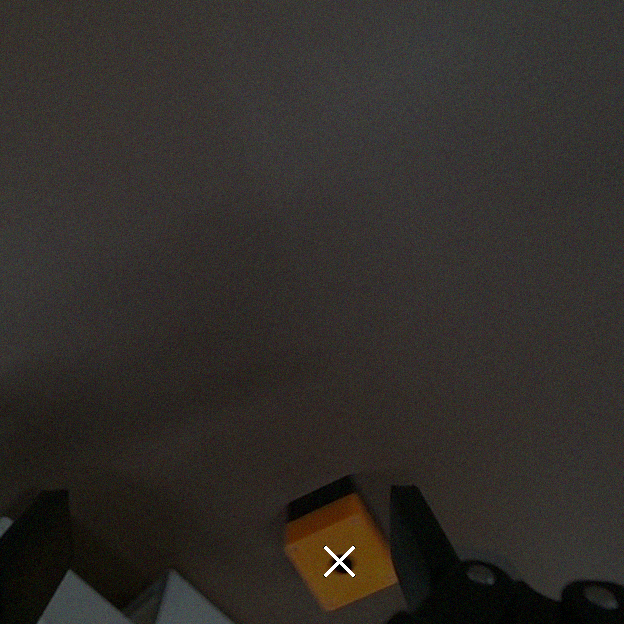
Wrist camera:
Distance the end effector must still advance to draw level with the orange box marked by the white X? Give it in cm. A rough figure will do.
30cm

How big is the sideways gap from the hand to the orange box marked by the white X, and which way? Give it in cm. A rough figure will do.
8cm right

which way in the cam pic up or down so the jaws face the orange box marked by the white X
Down

